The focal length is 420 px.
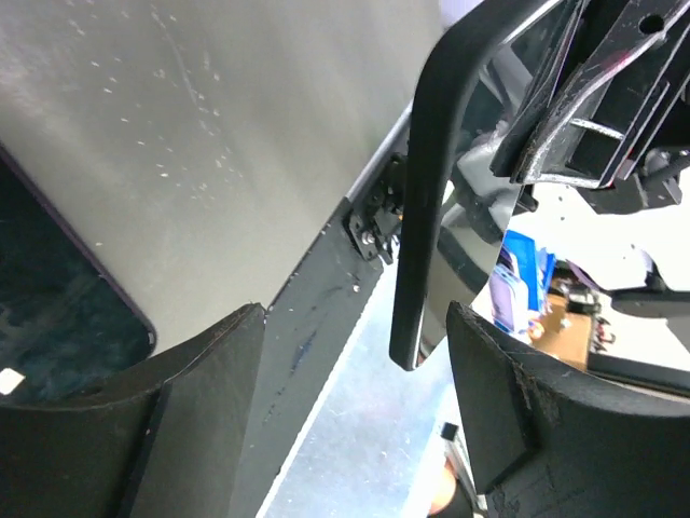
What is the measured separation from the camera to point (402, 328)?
0.166 metres

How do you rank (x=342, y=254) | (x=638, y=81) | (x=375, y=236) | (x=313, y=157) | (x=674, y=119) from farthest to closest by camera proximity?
1. (x=375, y=236)
2. (x=342, y=254)
3. (x=313, y=157)
4. (x=674, y=119)
5. (x=638, y=81)

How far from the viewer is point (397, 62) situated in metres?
0.472

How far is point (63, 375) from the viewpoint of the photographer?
0.203 m

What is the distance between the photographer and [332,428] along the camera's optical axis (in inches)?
16.90

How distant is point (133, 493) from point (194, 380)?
24mm

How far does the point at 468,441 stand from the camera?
12.2 centimetres

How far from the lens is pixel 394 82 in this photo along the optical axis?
0.470 m

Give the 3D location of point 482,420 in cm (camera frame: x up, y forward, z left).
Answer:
(-4.1, 10.8, -3.4)

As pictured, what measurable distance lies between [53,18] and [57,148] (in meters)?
0.058

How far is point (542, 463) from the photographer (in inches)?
2.88

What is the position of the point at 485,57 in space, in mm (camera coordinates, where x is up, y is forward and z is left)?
(44, 90, -29)

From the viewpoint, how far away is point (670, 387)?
12.139 feet

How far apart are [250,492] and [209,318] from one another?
154 mm

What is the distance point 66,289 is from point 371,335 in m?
0.330

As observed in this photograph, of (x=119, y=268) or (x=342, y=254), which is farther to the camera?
(x=342, y=254)

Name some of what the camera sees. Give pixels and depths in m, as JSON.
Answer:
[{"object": "dark slab", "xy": [54, 292], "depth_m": 0.196}]

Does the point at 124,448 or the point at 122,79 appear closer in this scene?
the point at 124,448
